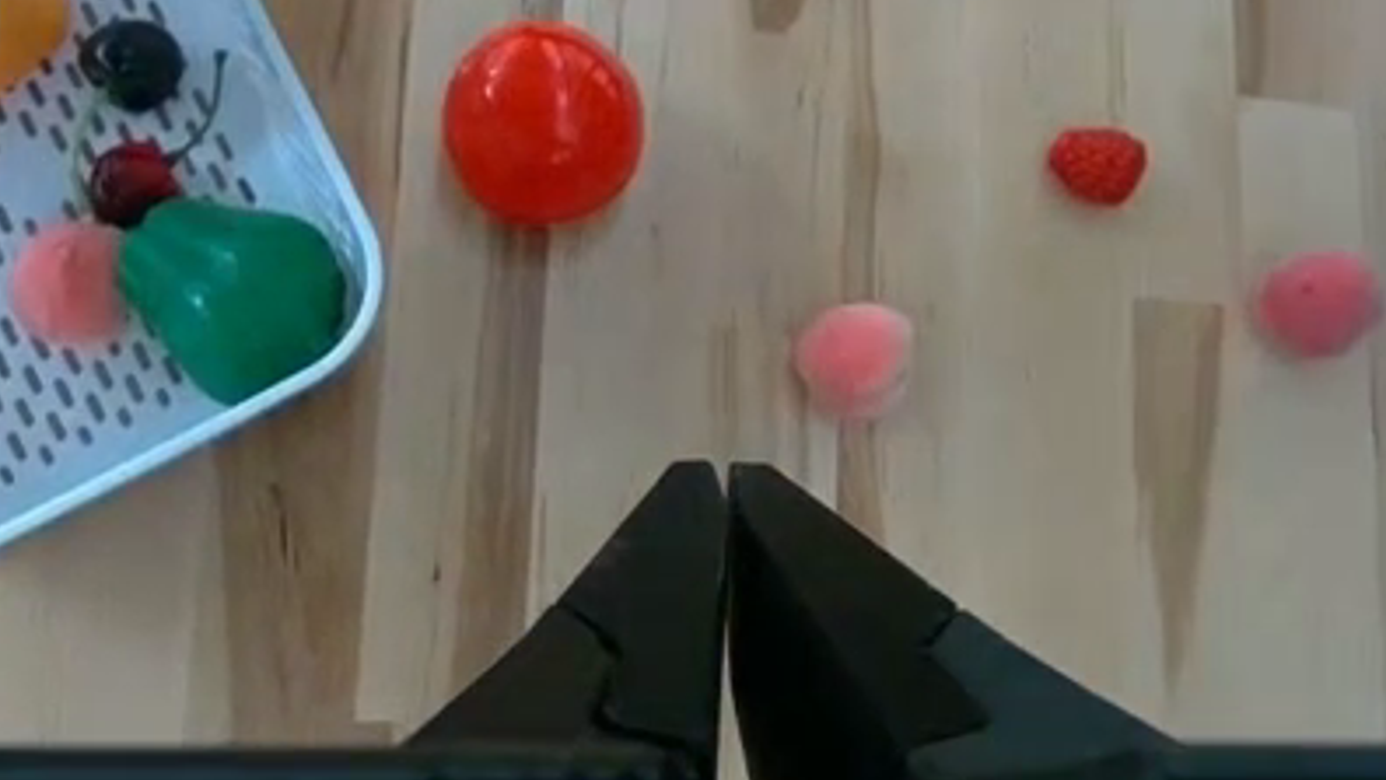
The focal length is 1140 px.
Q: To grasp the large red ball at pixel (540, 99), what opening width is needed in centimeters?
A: 5.2
